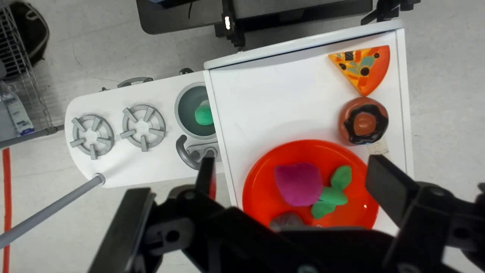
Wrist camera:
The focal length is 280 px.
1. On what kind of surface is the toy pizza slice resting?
A flat white surface
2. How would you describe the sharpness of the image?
Slightly soft and grainy
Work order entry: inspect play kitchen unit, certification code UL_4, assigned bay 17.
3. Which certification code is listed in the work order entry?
UL_4
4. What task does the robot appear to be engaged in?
Handling toy food in a play kitchen
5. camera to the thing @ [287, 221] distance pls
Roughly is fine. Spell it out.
Three hundred seventy-nine millimetres.
